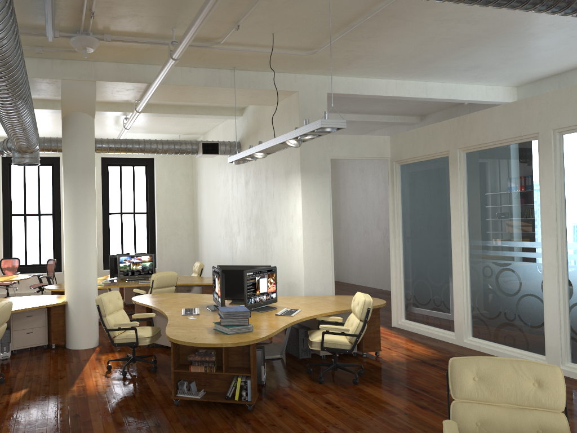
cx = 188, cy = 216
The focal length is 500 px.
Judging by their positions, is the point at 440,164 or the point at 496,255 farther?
the point at 440,164

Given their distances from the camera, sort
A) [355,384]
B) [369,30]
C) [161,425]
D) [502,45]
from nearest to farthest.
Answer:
[161,425] → [355,384] → [369,30] → [502,45]

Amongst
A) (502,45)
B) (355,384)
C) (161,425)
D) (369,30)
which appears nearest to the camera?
(161,425)

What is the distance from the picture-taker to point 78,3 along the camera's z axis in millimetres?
5671

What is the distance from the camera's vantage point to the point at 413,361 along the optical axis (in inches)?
264

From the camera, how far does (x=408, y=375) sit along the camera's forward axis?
20.0 ft

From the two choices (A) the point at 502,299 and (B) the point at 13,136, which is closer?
(A) the point at 502,299

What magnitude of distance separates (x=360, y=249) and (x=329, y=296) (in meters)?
7.64

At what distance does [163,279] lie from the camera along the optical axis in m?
9.39

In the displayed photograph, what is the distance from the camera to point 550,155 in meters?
6.06

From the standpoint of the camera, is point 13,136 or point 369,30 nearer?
point 369,30

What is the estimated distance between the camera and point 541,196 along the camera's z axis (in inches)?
243

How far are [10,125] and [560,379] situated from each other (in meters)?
6.50

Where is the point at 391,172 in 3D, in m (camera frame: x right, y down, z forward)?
(3.63, -0.79, 8.95)

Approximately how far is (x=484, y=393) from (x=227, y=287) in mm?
4408

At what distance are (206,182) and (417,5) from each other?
8.35 meters

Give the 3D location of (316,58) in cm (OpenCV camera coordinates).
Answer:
(199, -245, 776)

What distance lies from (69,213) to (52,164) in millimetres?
7083

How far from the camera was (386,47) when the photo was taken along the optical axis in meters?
7.35

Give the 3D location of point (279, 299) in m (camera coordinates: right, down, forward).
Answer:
(1.39, 1.26, 7.61)

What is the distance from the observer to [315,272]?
853 cm

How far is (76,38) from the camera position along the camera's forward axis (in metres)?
6.41

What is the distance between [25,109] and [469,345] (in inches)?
278
